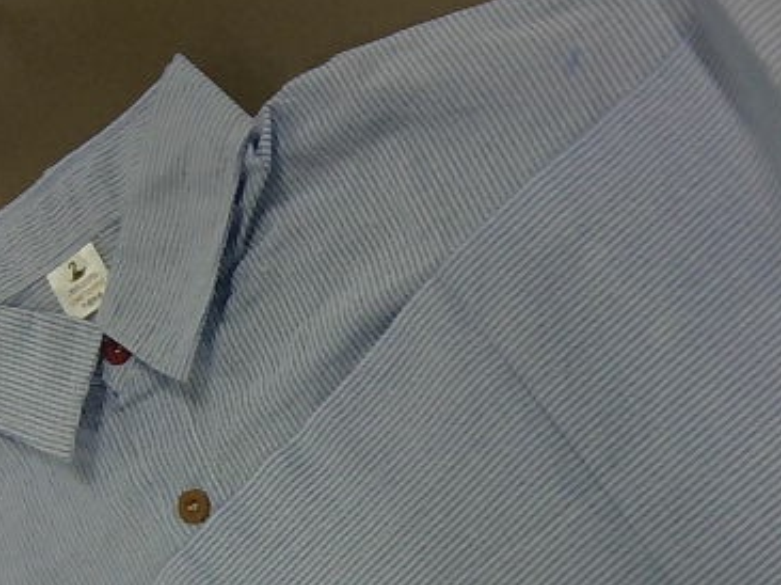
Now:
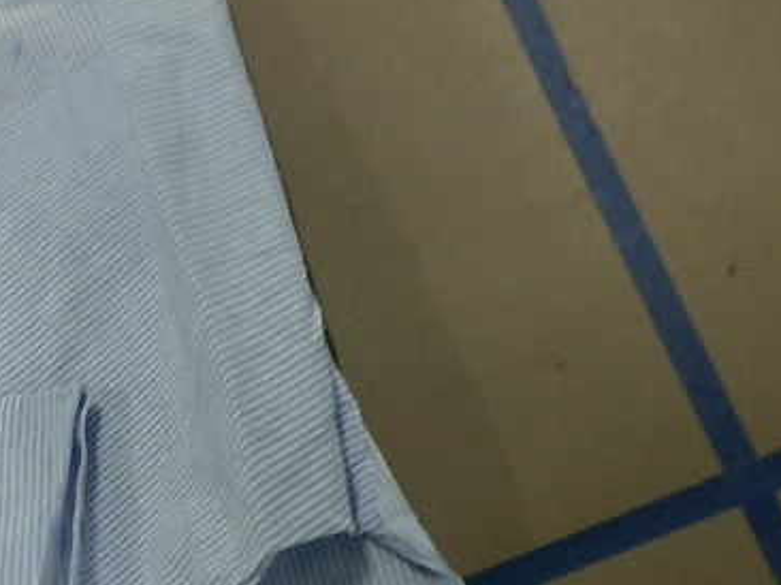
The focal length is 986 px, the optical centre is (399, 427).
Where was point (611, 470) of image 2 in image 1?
out of view
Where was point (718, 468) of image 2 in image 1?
out of view
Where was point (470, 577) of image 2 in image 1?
out of view
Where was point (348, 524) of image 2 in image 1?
out of view
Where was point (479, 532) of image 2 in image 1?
out of view
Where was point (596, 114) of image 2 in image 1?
out of view
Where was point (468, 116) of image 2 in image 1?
out of view
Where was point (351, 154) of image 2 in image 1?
out of view
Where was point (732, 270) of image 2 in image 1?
out of view
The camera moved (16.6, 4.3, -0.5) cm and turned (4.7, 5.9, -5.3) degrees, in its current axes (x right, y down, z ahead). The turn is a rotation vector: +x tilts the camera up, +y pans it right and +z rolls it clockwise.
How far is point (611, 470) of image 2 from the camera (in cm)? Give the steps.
Match in image 1: out of view, so can't triangulate
Depth by eye ≈ 27.8 cm
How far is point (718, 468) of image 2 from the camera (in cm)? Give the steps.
Match in image 1: out of view, so can't triangulate
Depth by eye ≈ 27.1 cm
